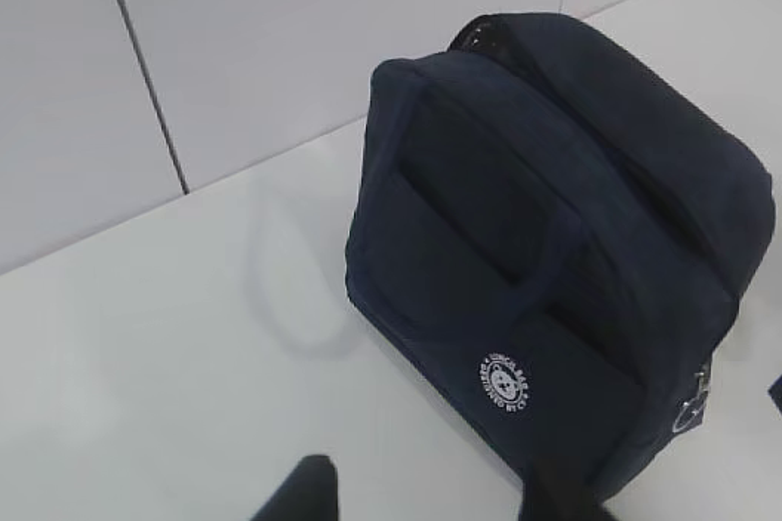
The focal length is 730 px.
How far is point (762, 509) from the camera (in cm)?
42.1
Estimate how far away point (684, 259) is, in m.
0.306
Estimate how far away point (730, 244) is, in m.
0.316
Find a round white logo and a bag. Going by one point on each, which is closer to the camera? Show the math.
Round white logo: pixel (501, 378), depth ≈ 39.2 cm
Bag: pixel (560, 233), depth ≈ 32.7 cm
Depths: 32.7 < 39.2
Answer: bag
